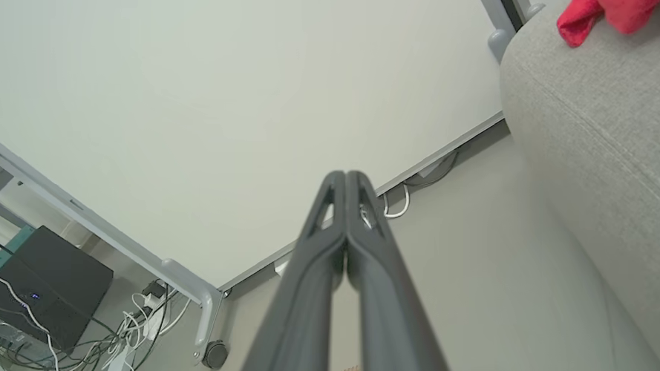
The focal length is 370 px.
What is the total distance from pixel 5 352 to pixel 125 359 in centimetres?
88.8

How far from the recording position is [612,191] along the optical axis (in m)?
0.242

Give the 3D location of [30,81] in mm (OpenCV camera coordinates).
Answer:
(-588, -204, 708)

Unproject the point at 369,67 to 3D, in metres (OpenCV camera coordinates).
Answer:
(0.075, -0.231, 0.697)

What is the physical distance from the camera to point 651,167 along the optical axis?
210 mm

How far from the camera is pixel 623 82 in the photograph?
0.249m

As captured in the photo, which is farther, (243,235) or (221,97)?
(243,235)

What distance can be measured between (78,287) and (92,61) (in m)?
1.703

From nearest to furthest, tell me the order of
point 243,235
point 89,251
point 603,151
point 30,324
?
point 603,151 < point 243,235 < point 30,324 < point 89,251

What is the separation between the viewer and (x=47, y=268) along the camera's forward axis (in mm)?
1860

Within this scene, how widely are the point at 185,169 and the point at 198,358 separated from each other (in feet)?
1.526

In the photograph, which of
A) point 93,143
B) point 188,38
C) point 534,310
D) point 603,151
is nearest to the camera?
point 603,151

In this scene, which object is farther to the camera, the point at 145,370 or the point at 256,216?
the point at 145,370

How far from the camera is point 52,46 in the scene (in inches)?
26.40

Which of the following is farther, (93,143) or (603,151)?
(93,143)

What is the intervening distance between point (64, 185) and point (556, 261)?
3.323 ft

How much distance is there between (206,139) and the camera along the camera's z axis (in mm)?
783

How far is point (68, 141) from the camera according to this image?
78.2 cm

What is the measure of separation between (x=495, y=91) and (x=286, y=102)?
433mm

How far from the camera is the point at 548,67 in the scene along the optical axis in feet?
1.097

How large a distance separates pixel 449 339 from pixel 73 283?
6.702 feet

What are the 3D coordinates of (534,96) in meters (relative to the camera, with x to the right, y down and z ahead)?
(0.204, -0.088, 0.346)

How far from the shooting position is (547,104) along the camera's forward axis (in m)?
0.324
